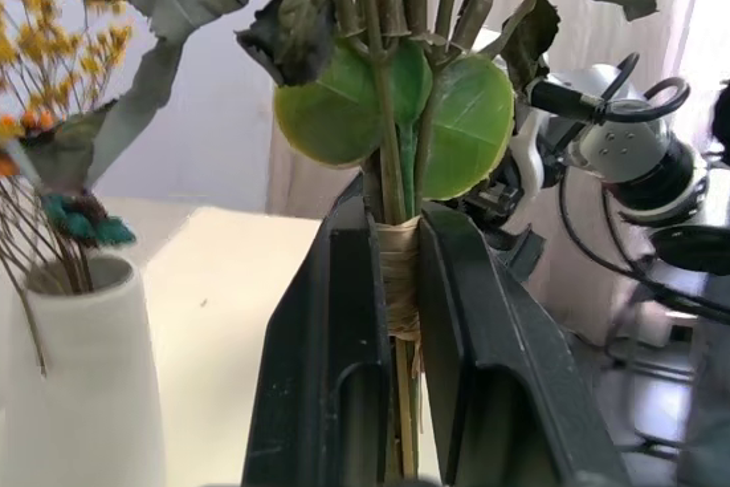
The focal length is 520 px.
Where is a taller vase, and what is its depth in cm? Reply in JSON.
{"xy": [82, 423], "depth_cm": 24.8}
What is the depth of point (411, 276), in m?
0.092
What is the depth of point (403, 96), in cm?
8.8
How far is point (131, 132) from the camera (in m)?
0.094
